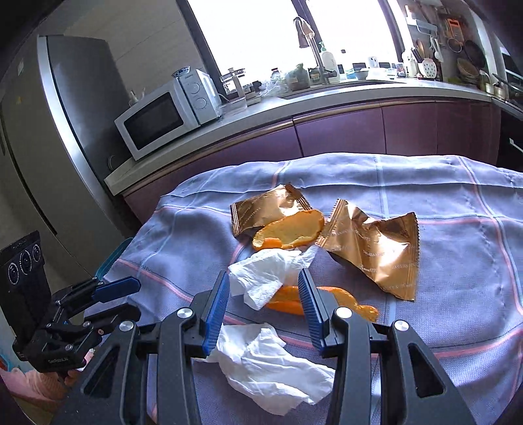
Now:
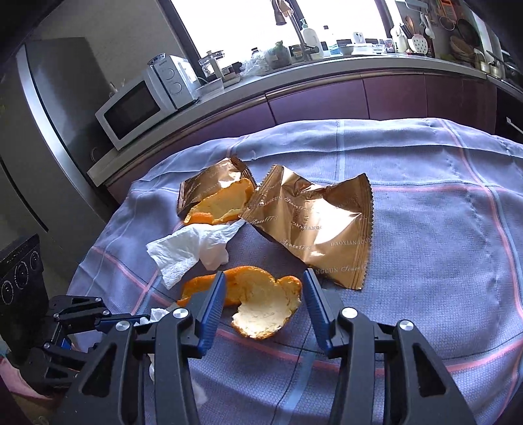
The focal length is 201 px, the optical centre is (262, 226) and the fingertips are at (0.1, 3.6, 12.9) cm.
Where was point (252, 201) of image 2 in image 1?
[325, 231]
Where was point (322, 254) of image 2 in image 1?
[387, 275]
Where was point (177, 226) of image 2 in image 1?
[237, 248]
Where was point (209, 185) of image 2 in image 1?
[269, 210]
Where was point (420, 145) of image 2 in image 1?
[444, 183]
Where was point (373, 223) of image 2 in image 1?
[419, 250]
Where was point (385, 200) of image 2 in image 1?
[422, 232]
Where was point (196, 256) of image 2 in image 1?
[281, 279]
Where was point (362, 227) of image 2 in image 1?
[411, 253]
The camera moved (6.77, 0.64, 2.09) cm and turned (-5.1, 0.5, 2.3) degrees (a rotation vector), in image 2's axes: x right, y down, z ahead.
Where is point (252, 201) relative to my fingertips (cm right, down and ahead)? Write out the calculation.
Match in image 1: (325, 231)
Lens distortion: small
Without the rotation = (325, 231) rotated by (5.1, -0.5, -2.3) degrees = (323, 211)
Parallax in x = 323 - 252 = 71 px
Pixels from centre = 323 - 262 = 61 px
Depth = (focal length * move right - pixels from centre * move ahead) / parallax = (201 * 6.77 - 61 * 2.09) / 71 = (1360.77 - 127.49) / 71 = 1233.28 / 71 = 17.4 cm
Right of the camera = (x - centre x) * depth / focal length = (252 - 262) * 17.4 / 201 = -0.9 cm
Down from the camera = (y - centre y) * depth / focal length = (201 - 226) * 17.4 / 201 = -2.2 cm
Offset = (right, down, depth) - fingertips = (-0.9, -2.2, 17.4) - (0.1, 3.6, 12.9) = (-1.0, -5.8, 4.5) cm
Is that point where the fingertips would close? no
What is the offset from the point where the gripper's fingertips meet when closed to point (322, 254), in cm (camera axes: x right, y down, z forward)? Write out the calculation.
Match in image 1: (387, 275)
Lens distortion: too large to triangulate
Estimated depth: about 13.0 cm
Right of the camera = (x - centre x) * depth / focal length = (322 - 262) * 13.0 / 201 = 3.9 cm
Down from the camera = (y - centre y) * depth / focal length = (254 - 226) * 13.0 / 201 = 1.8 cm
Offset = (right, down, depth) - fingertips = (3.9, 1.8, 13.0) - (0.1, 3.6, 12.9) = (3.8, -1.8, 0.1) cm
Is that point where the fingertips would close? maybe
